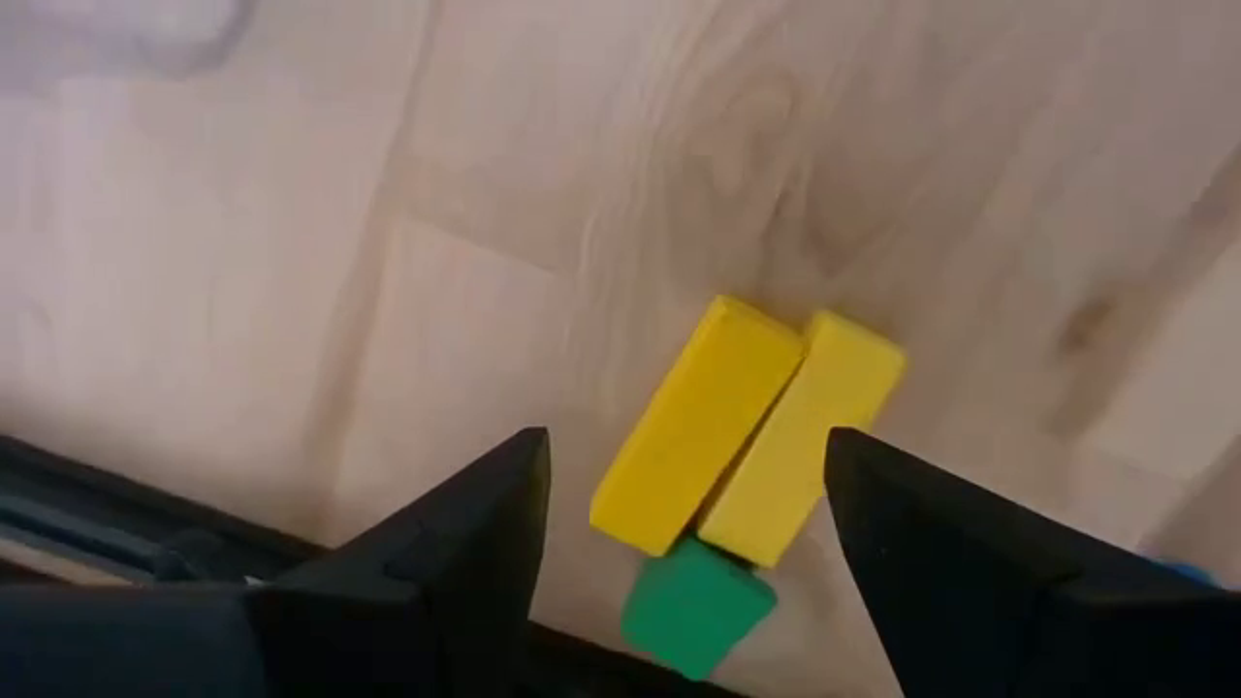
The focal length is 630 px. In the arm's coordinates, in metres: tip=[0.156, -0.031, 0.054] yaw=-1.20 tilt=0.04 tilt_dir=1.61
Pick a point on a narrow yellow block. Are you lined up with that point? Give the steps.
Narrow yellow block: pixel (730, 375)
Going straight down, the gripper lands at: (675, 364)
Error right in the picture ~ 0.014 m
Error up in the picture ~ -0.002 m
Picture right, in the arm's axes = (cos(yaw), sin(yaw)) = (cos(-1.20), sin(-1.20)) = (0.362, -0.932)
Picture up, in the arm's axes = (-sin(yaw), cos(yaw)) = (0.932, 0.362)
Move = error right * picture right + error up * picture up = 0.014 * (0.362, -0.932) + (-0.002) * (0.932, 0.362) = (0.003, -0.014) m
Goal = tip + move = (0.156, -0.031) + (0.003, -0.014) = (0.159, -0.045) m
Distance to move = sqrt(0.003**2 + (-0.014)**2) = 0.014 m
Lined up (within 0.02 m)? 0.014 < 0.02, so yes
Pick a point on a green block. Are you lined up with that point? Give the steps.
Green block: pixel (695, 603)
Going straight down, the gripper lands at: (675, 364)
Error right in the picture ~ 0.007 m
Error up in the picture ~ -0.070 m
Picture right, in the arm's axes = (cos(yaw), sin(yaw)) = (cos(-1.20), sin(-1.20)) = (0.362, -0.932)
Picture up, in the arm's axes = (-sin(yaw), cos(yaw)) = (0.932, 0.362)
Move = error right * picture right + error up * picture up = 0.007 * (0.362, -0.932) + (-0.070) * (0.932, 0.362) = (-0.063, -0.032) m
Goal = tip + move = (0.156, -0.031) + (-0.063, -0.032) = (0.093, -0.063) m
Distance to move = sqrt((-0.063)**2 + (-0.032)**2) = 0.071 m
Lined up (within 0.02 m)? 0.071 >= 0.02, so no
